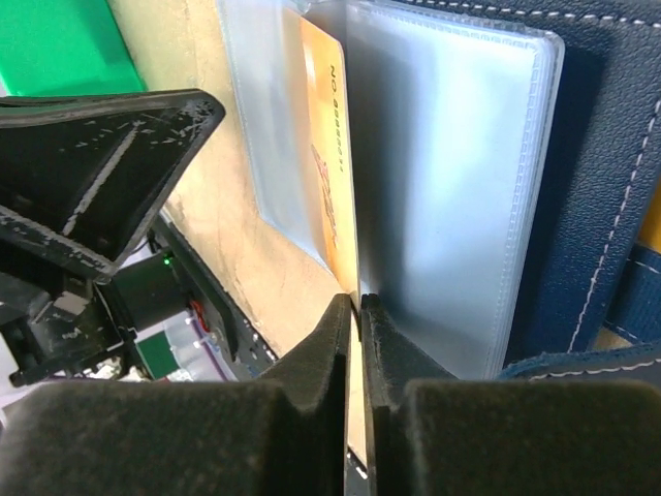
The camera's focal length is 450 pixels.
Input: From where this photo was taken, how far away is pixel 192,113?
A) 188 mm
B) 18 mm
C) 40 mm
D) 86 mm
Output: A
Input: Distance of pixel 384,53 from the lens?
A) 41 mm
B) 64 mm
C) 99 mm
Output: C
Input: When you look at this photo, can you tell me which of the two, pixel 97,72 or pixel 102,355, is positioned farther away from the camera that took it?
A) pixel 97,72
B) pixel 102,355
Output: B
Input: Identify the one closer to the camera: pixel 489,51 or pixel 156,127.
A) pixel 489,51
B) pixel 156,127
Output: A
Input: How much distance separates the camera from pixel 470,126?
A) 85 mm
B) 175 mm
Output: A
